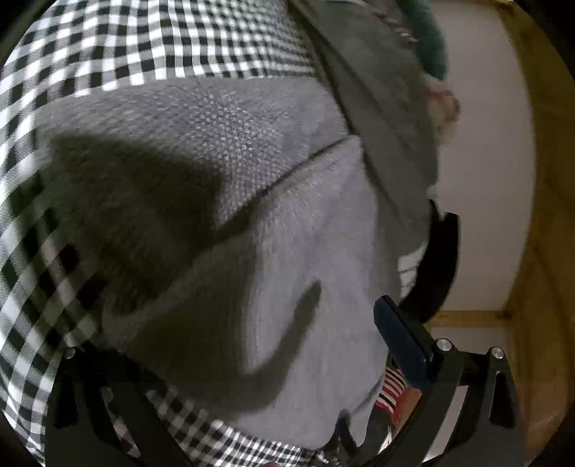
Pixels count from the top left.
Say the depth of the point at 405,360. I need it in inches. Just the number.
2.9
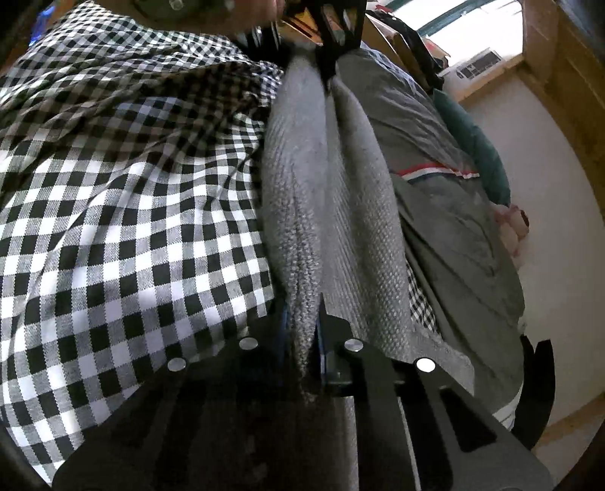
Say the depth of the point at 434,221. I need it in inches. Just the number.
10.9
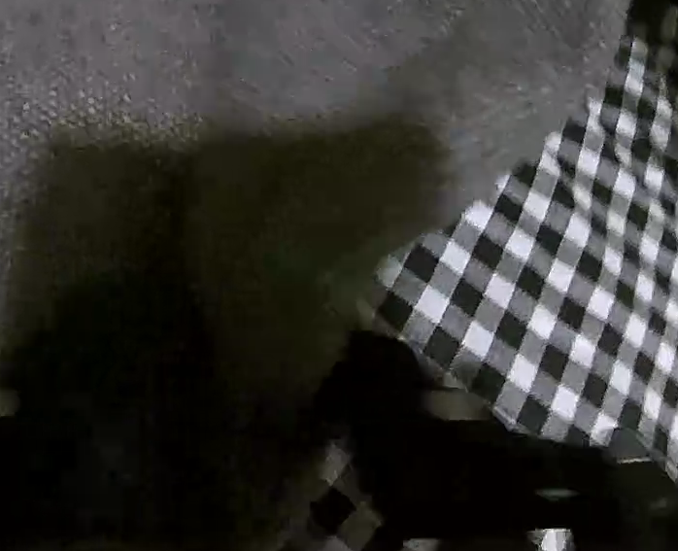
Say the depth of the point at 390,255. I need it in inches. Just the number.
5.5
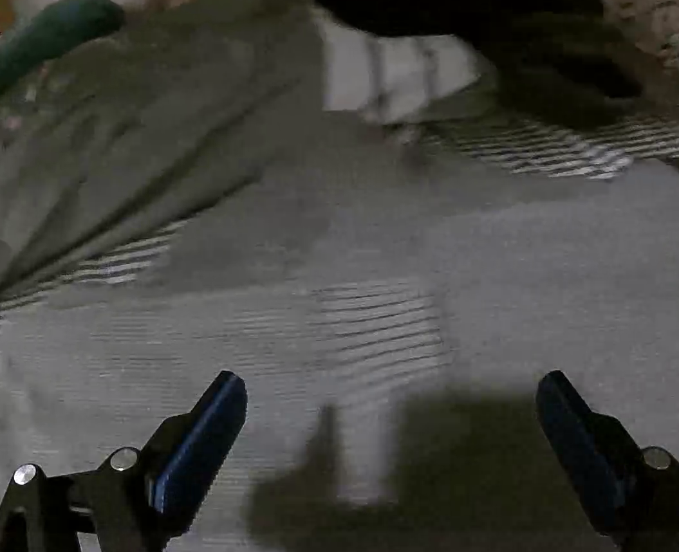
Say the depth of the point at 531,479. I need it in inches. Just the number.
5.0
